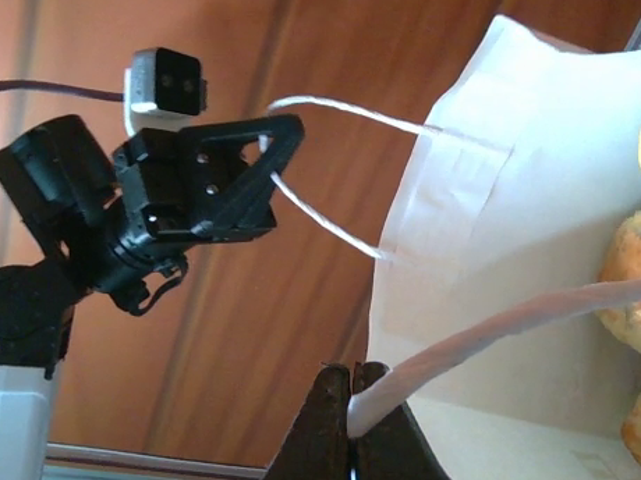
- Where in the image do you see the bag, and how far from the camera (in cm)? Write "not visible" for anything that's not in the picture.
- <477, 233>, 28.0 centimetres
